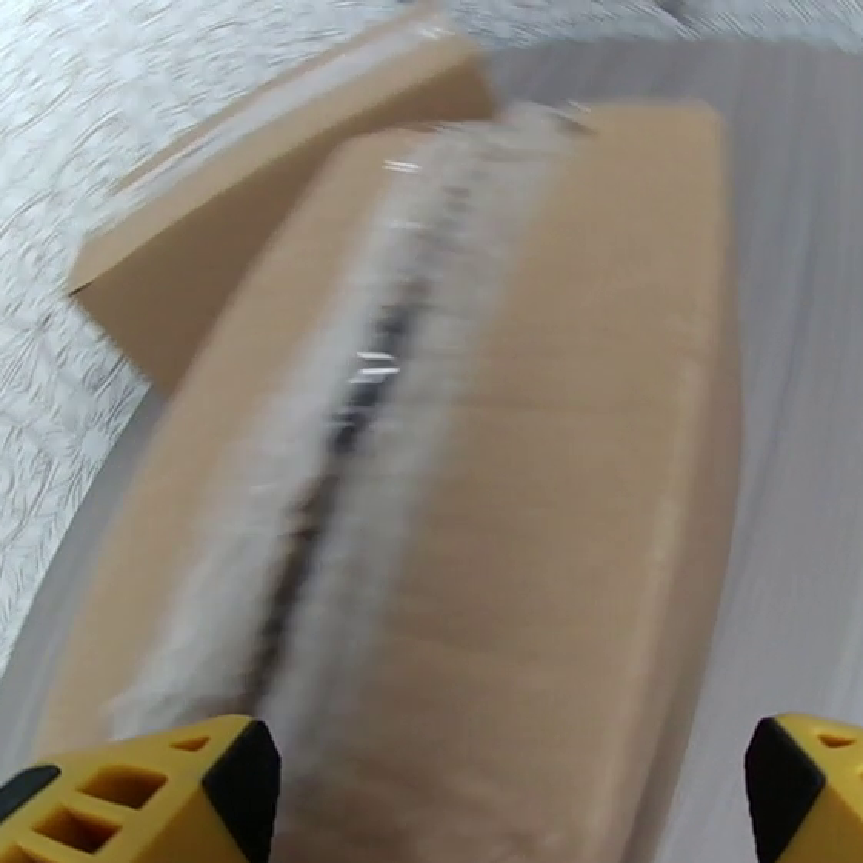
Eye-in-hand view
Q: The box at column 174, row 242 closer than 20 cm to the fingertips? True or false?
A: false
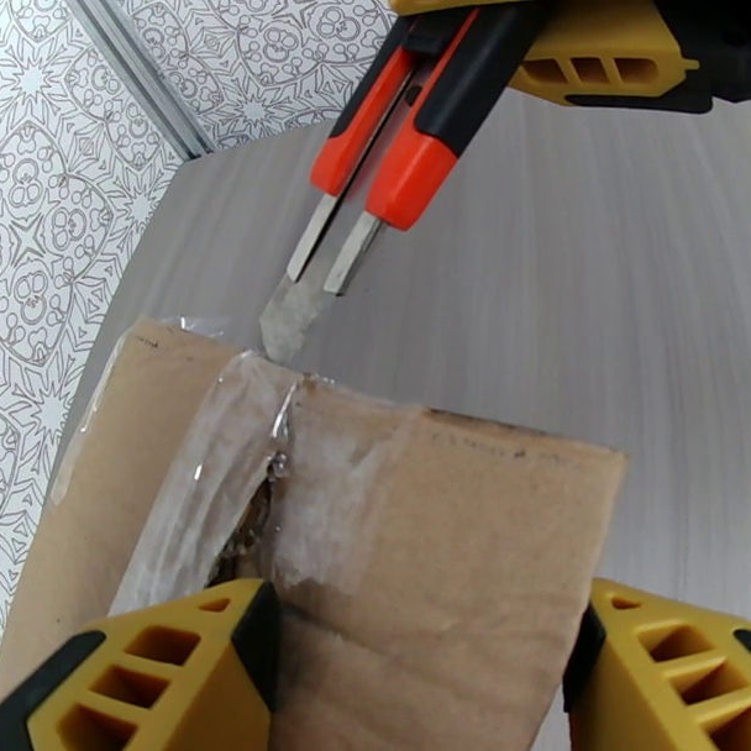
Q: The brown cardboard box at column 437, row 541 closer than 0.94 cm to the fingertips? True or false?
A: false
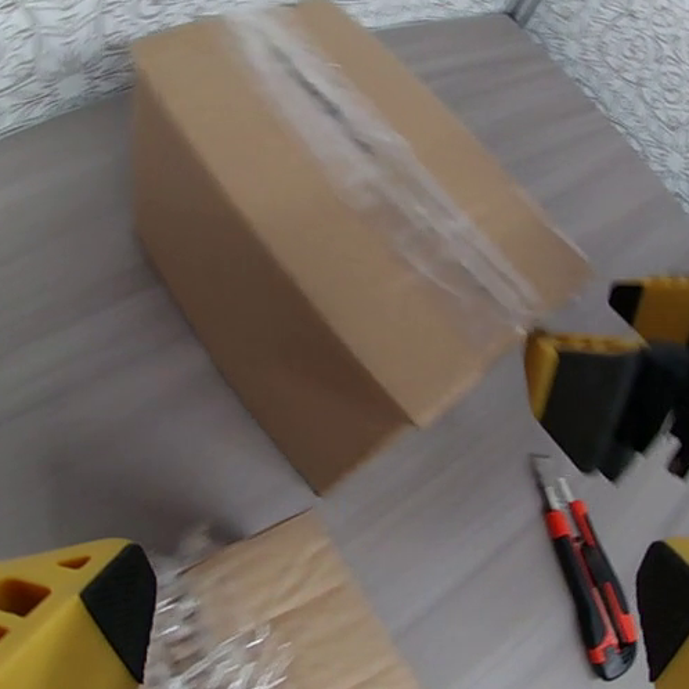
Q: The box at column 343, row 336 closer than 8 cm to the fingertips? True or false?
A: false
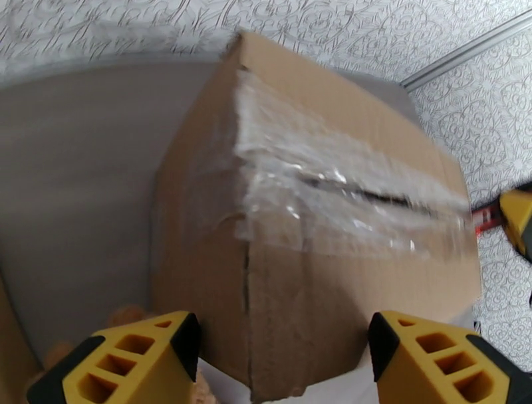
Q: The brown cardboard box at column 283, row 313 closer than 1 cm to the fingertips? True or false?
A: false
